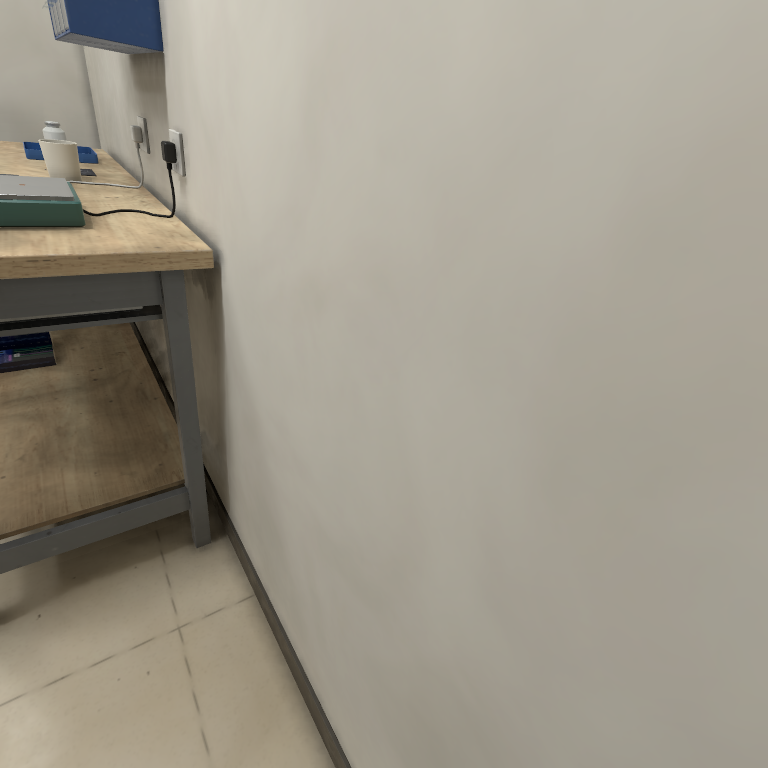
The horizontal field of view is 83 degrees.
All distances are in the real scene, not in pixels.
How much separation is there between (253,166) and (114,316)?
488 millimetres

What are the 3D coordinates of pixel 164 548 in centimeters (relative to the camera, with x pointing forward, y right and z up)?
(128.0, -65.0, -48.7)

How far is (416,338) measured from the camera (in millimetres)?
416

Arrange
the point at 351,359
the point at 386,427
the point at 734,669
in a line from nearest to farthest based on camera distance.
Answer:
the point at 734,669, the point at 386,427, the point at 351,359

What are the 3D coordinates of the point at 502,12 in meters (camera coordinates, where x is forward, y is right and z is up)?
(0.278, 0.076, 0.239)

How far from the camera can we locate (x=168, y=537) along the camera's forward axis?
1313 mm

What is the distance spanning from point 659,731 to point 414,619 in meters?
0.285

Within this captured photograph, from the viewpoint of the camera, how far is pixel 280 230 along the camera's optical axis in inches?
24.13

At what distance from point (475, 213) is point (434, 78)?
0.364ft

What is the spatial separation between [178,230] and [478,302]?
0.829 meters

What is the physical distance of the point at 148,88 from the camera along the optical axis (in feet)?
3.468

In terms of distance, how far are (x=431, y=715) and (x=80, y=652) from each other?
3.071ft

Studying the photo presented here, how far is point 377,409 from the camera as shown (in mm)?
499

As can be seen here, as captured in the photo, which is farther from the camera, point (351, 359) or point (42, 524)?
point (42, 524)

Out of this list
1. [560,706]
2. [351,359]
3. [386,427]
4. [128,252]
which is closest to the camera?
[560,706]

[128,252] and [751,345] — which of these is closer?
[751,345]

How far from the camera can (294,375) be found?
2.226 feet

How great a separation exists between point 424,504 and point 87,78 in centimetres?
238.9

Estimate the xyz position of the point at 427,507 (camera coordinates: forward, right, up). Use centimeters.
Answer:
(45.8, 4.6, -13.1)

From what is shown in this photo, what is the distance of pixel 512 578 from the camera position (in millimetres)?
376

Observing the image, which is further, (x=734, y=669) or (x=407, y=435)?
(x=407, y=435)

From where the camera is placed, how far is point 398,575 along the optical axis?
53.8cm

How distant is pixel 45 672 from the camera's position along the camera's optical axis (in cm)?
97.6
